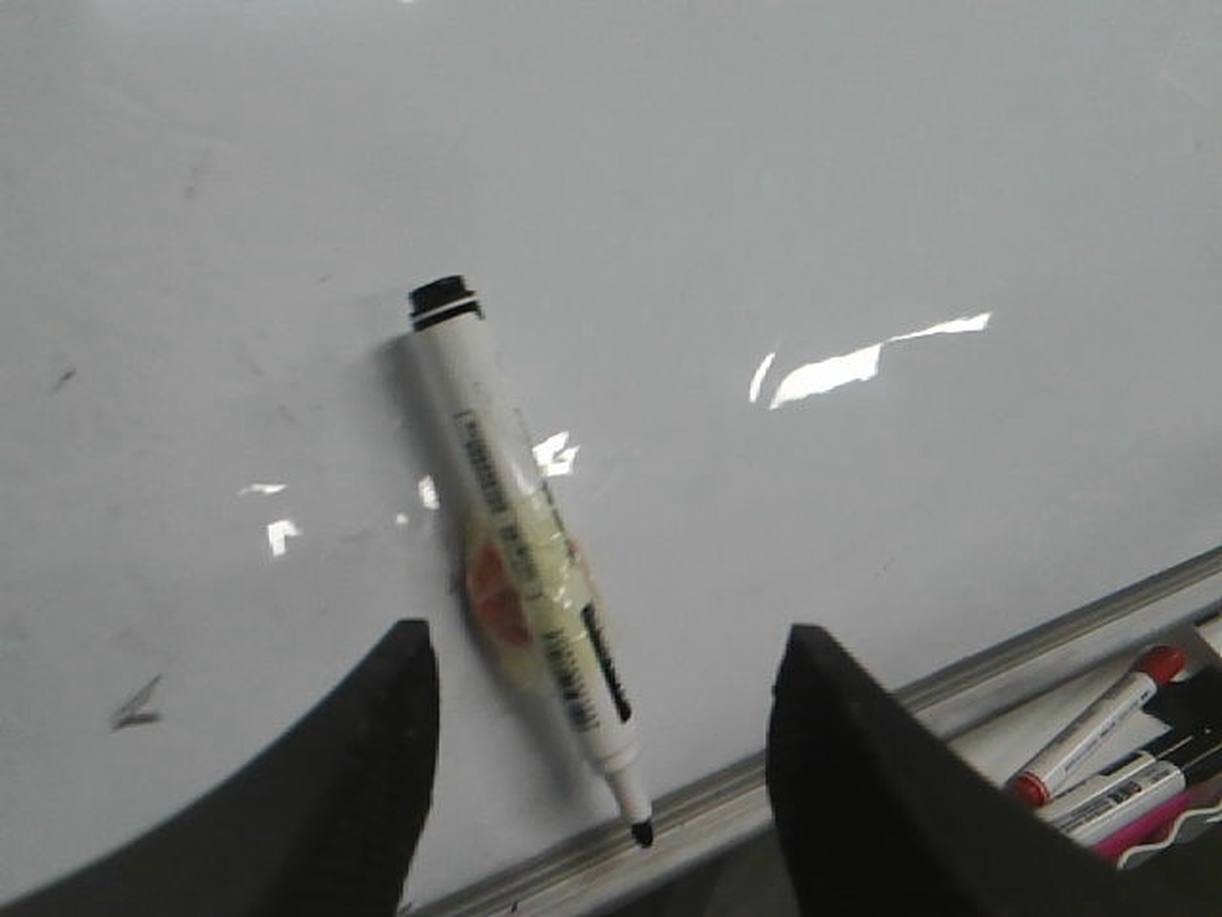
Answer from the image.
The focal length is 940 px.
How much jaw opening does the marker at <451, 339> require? The true width of the marker at <451, 339> is 1.5 centimetres.
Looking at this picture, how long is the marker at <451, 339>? From one end to the other, the marker at <451, 339> is roughly 13.6 centimetres.
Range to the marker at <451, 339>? The z-distance from the camera to the marker at <451, 339> is 20.5 centimetres.
